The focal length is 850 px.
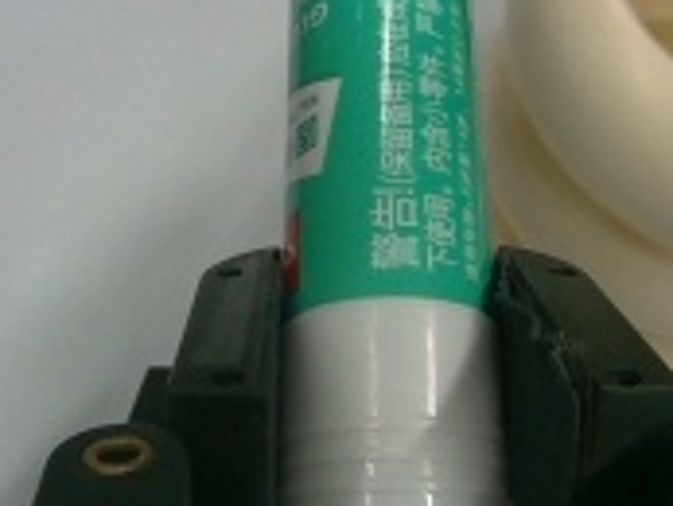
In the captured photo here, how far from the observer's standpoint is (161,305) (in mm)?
224

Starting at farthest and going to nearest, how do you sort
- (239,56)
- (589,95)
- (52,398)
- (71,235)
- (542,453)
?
(239,56) → (71,235) → (52,398) → (589,95) → (542,453)

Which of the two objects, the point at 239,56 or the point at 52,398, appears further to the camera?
the point at 239,56

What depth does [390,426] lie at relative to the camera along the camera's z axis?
0.087 metres

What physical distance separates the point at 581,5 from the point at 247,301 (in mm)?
88

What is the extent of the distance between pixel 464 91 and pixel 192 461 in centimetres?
5.9

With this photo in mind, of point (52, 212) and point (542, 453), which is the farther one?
point (52, 212)

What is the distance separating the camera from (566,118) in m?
0.150

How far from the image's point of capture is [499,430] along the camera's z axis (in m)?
0.092

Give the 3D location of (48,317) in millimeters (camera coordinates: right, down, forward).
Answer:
(-77, 17, 221)

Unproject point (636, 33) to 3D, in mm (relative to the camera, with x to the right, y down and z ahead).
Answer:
(49, -36, 141)

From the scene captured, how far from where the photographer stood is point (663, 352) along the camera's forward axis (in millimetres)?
187

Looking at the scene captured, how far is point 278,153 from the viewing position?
245 mm

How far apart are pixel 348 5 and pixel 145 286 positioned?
13.4 cm

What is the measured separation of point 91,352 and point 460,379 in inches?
5.86

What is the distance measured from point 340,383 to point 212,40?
194mm

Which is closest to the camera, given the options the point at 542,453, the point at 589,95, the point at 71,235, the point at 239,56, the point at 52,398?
the point at 542,453

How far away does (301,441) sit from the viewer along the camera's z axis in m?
0.089

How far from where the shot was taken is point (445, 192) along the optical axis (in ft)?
0.321

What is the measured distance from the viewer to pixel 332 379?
0.090m

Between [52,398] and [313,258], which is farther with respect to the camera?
[52,398]

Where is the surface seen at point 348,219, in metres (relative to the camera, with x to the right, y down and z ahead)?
(0.001, -0.004, 0.096)

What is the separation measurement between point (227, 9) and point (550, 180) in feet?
0.461
